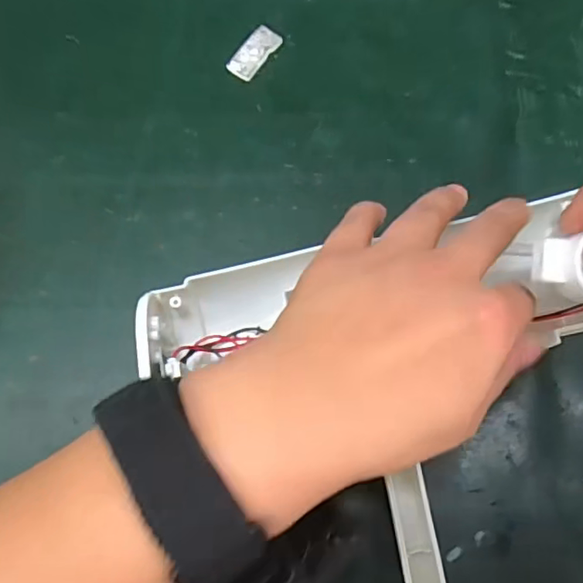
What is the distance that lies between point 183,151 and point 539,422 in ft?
0.73

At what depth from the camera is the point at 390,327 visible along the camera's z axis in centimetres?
17.4

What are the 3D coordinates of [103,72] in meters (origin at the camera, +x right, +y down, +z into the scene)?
(-0.105, -0.123, 0.322)

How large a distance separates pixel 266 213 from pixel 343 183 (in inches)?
1.72

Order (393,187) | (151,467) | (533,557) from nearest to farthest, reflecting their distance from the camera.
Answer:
(151,467) → (533,557) → (393,187)

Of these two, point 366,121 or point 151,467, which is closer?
point 151,467

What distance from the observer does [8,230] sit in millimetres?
284

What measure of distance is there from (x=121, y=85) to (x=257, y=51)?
0.258 ft

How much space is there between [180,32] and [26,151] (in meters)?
0.11

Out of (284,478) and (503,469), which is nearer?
(284,478)

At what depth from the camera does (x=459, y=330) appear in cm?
17.6

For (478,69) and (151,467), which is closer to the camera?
(151,467)

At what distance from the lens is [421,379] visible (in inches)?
6.57

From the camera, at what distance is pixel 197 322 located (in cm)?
26.3

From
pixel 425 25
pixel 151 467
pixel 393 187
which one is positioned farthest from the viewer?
pixel 425 25

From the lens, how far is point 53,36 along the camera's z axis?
1.076ft

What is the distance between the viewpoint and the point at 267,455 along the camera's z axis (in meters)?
0.15

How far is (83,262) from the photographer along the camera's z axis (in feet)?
0.92

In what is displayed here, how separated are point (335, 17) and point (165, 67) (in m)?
0.10

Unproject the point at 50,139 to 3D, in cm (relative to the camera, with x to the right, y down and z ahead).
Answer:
(-12.9, -8.1, 30.6)

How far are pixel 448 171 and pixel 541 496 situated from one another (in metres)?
0.17

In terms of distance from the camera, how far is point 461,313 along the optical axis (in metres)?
0.18

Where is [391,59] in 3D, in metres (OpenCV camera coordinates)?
(0.057, -0.130, 0.320)
